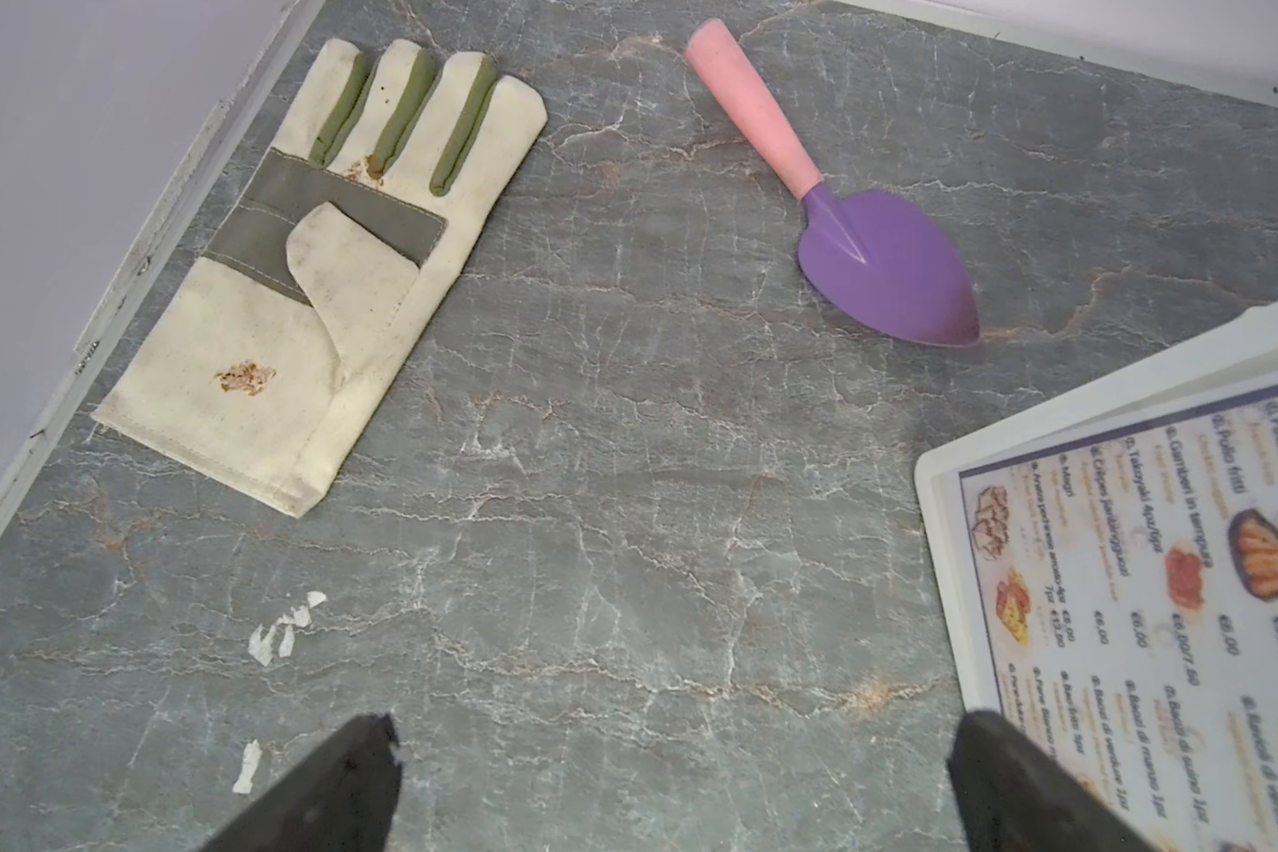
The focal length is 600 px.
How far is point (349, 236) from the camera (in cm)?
32.4
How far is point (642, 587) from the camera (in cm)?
27.7
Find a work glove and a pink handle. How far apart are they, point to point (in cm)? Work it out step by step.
Work glove: pixel (266, 363), depth ≈ 31.1 cm
Pink handle: pixel (715, 53), depth ≈ 32.0 cm
Gap across the image ≈ 28.2 cm
Depth gap = 32.0 - 31.1 = 0.9 cm
Straight-line distance = √(gap across the image² + depth gap²) = √(28.2² + 0.9²) = 28.2 cm
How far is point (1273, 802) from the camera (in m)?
0.14
